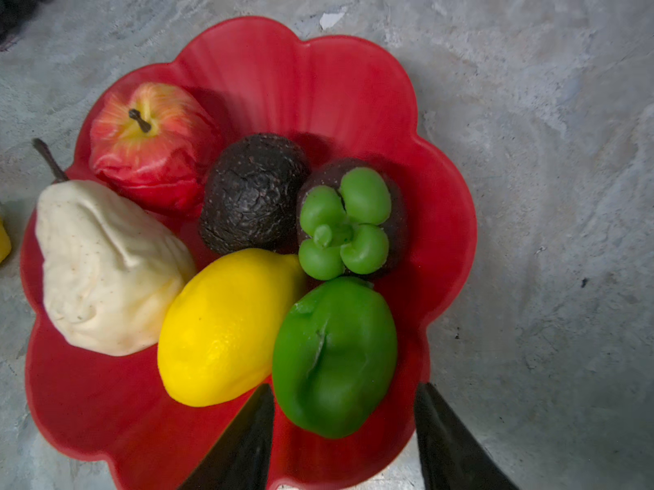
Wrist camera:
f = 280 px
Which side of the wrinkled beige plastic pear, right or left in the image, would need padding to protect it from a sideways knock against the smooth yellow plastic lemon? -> right
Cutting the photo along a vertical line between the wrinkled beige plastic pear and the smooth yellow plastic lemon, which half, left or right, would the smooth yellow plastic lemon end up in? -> right
